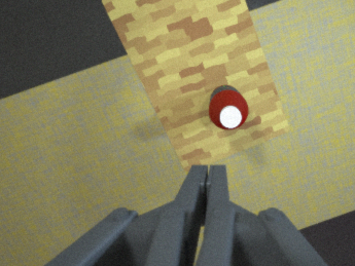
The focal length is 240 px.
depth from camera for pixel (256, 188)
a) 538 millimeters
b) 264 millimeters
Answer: a
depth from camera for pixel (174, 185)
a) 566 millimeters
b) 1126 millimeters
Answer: a
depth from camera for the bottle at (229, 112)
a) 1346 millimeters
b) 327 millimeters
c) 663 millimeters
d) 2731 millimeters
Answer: b
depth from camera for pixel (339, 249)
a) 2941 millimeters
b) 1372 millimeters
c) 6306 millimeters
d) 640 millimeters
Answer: b
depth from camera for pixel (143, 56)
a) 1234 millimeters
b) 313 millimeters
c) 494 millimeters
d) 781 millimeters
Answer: c
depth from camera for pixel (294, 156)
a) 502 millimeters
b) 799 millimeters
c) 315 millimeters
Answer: a
